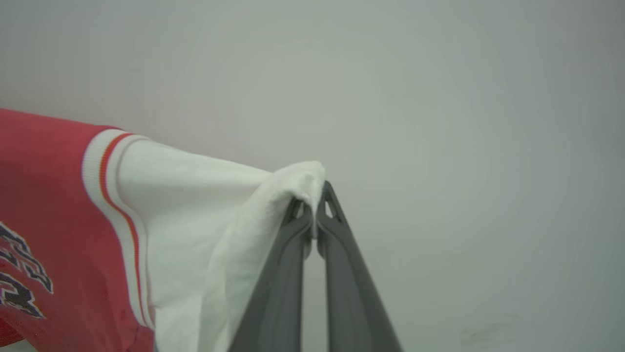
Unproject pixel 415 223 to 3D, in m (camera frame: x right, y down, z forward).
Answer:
(0.150, 0.073, 0.343)

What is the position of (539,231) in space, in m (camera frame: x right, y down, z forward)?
(0.353, 0.091, 0.355)

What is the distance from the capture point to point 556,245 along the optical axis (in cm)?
33.9

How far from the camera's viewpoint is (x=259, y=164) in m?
0.30

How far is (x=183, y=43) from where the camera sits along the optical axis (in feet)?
0.83

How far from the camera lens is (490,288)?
0.32 meters

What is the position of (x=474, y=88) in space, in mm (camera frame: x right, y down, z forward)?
(193, -101, 278)

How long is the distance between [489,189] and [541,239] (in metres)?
0.12

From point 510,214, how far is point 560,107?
17.8 centimetres

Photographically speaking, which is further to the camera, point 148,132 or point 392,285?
point 392,285

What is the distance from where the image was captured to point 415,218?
0.34m

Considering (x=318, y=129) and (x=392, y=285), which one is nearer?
(x=318, y=129)

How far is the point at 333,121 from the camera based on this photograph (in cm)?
29.2

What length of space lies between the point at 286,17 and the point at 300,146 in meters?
0.14

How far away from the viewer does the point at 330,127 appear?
0.29m

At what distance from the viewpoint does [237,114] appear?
28.1cm

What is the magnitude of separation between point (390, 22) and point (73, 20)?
1.117 feet

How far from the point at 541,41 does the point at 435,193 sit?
199 mm

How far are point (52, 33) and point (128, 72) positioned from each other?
0.09m

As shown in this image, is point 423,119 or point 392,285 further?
point 392,285

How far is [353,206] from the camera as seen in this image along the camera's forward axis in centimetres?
32.7
